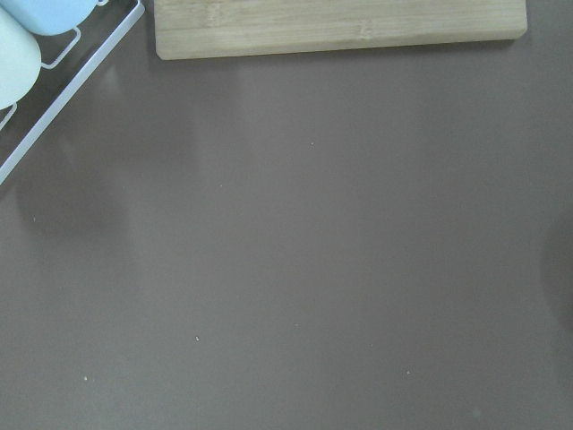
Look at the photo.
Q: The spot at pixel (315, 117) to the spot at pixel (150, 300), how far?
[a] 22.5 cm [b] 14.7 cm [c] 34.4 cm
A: a
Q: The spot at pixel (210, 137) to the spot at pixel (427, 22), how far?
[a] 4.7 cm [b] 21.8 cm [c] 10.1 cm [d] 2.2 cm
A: b
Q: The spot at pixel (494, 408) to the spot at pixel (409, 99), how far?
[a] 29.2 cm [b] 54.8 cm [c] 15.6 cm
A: a
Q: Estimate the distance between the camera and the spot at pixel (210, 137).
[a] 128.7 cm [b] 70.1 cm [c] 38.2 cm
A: c
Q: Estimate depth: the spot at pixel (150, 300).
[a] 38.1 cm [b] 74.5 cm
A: a
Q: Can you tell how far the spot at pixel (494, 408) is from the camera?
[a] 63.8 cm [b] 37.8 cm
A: b
